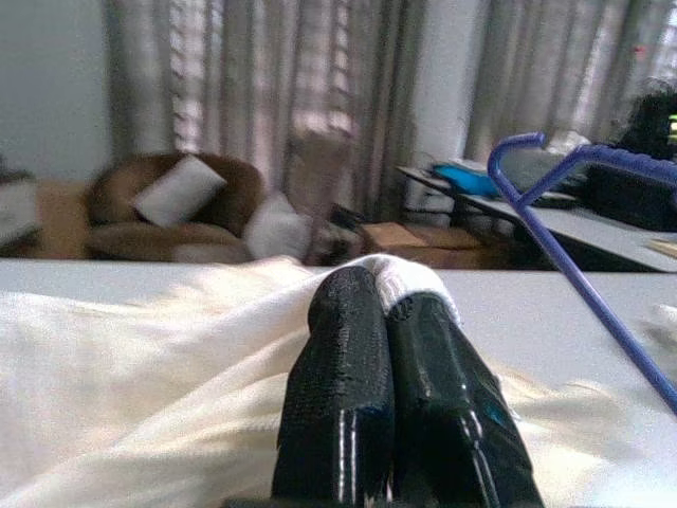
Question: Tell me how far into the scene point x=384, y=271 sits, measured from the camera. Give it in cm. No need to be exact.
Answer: 10 centimetres.

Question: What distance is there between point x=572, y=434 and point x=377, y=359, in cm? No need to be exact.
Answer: 35 centimetres.

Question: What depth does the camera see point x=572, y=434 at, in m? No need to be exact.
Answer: 0.34 metres.

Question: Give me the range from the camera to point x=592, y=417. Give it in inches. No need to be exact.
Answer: 14 inches.

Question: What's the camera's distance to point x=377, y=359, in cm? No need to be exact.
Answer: 7 centimetres.

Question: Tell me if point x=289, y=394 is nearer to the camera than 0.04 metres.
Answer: No.

